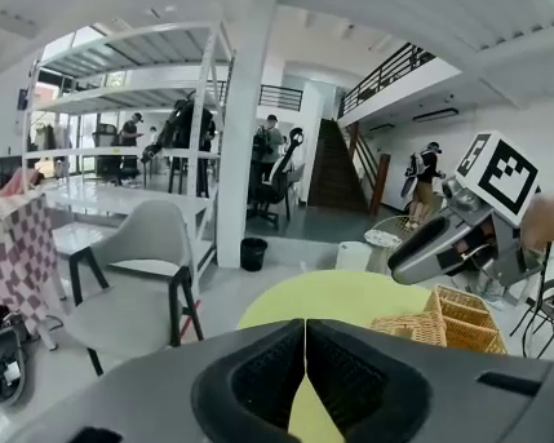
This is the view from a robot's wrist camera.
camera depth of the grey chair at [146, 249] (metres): 0.82
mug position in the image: Not in this picture
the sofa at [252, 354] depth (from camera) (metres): No sofa visible
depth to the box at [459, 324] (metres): 0.22
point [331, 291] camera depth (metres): 0.48
